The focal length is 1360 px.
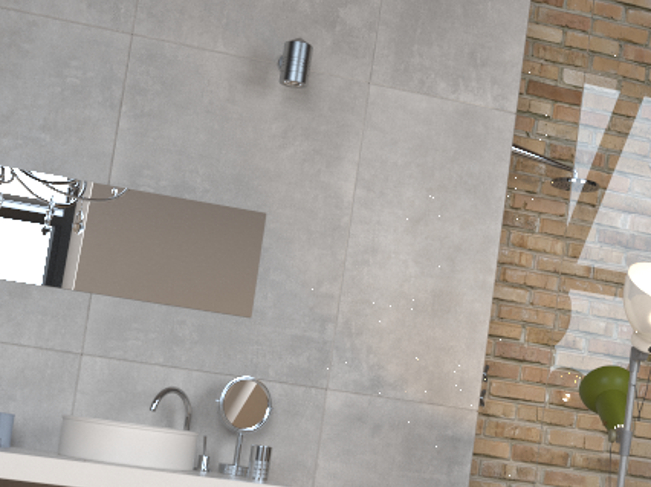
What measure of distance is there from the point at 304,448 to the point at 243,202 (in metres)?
0.90

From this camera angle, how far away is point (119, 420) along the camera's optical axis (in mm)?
4662

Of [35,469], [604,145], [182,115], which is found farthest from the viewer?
[182,115]

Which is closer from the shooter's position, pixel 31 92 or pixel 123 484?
pixel 123 484

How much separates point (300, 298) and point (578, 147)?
3.70 feet

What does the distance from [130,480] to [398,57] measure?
1888 millimetres

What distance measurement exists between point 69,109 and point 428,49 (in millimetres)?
1327

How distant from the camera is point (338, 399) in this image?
15.9ft

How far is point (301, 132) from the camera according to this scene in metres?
4.91

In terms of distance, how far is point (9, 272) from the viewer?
4.63 m

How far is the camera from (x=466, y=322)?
4.98 meters

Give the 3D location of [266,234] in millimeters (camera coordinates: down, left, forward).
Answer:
(-31, 208, 4847)

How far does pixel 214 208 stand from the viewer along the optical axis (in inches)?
189

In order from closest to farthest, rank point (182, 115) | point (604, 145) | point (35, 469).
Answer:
point (35, 469)
point (604, 145)
point (182, 115)

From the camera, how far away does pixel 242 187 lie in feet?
15.9

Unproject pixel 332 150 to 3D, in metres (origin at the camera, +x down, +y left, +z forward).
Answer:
(-0.34, -0.03, 4.93)

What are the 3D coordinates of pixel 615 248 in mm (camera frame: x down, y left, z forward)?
(15, -961, 4457)

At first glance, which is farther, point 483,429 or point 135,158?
point 483,429

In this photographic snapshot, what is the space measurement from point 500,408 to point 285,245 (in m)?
1.21

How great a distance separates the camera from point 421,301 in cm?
495

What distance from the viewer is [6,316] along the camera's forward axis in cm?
462

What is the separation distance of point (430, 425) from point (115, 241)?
51.3 inches

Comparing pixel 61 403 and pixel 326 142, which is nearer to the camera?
pixel 61 403
